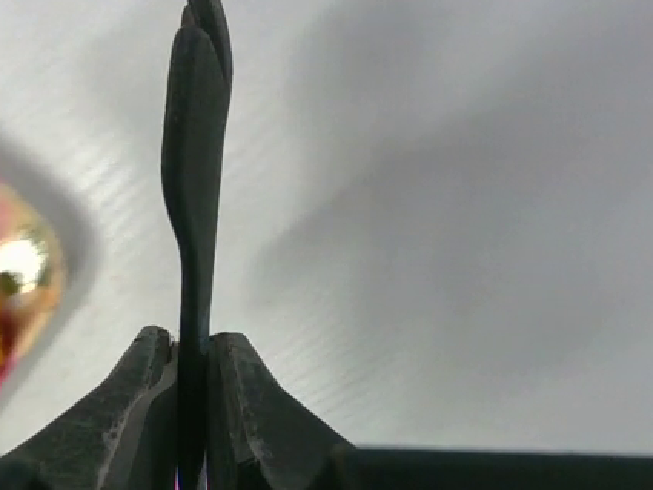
Operator: What's the camera's distance to pixel (529,433)? Report lengths in m.
Robot: 0.224 m from the camera.
Operator: Tell me the distance from the camera to pixel (543,8). Report lengths in m.
Robot: Somewhere near 0.197 m.
Operator: What distance is there between pixel (543,8) and pixel (580,25)? Report lengths in m.
Robot: Around 0.011 m.
Operator: Please report the distance between the lens and pixel (269,220). Report lengths in m.
Robot: Around 0.211 m.
Operator: pixel (186,82) further than 0.2 m from cam
Robot: No
Operator: Determine whether pixel (292,220) is located at a distance greater than 0.5 m from the camera.
Robot: No
Operator: Depth to pixel (194,46), please. Report lengths in m.
Robot: About 0.127 m.
Operator: How far would I have to move to get from pixel (269,220) to pixel (292,220) in a straight line? Report lengths in m.
Robot: Just about 0.007 m.
